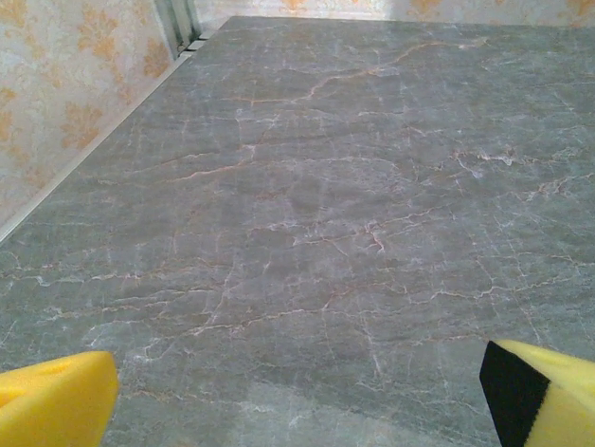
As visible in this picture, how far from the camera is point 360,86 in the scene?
1.042ft

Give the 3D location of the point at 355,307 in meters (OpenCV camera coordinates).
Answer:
(0.029, 0.041, 0.183)

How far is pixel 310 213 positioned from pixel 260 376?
0.100 metres

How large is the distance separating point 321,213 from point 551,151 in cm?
16.0

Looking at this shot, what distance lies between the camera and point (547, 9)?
1.172 feet

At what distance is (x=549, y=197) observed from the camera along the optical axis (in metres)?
0.219

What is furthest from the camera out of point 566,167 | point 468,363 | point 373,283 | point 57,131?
point 57,131

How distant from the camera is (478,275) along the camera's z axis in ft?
0.623

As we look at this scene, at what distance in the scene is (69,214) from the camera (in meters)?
0.243

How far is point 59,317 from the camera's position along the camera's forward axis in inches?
7.60

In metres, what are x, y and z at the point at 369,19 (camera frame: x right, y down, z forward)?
(0.080, -0.225, 0.409)

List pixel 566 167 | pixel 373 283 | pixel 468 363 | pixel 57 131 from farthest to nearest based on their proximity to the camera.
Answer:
pixel 57 131 > pixel 566 167 > pixel 373 283 > pixel 468 363

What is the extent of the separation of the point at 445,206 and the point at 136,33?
0.392 meters

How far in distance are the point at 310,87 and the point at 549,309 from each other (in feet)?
0.794

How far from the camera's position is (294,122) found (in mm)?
291

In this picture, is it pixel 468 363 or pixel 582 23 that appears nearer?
pixel 468 363

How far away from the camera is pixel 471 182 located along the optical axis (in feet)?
0.765

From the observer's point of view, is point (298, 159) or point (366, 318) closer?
point (366, 318)

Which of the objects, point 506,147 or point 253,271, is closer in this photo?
point 253,271

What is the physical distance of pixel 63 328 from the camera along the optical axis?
188 millimetres

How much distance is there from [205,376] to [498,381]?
0.408 ft

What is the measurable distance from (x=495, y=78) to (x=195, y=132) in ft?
0.823

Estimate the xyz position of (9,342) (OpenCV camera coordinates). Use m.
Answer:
(-0.146, 0.060, 0.186)
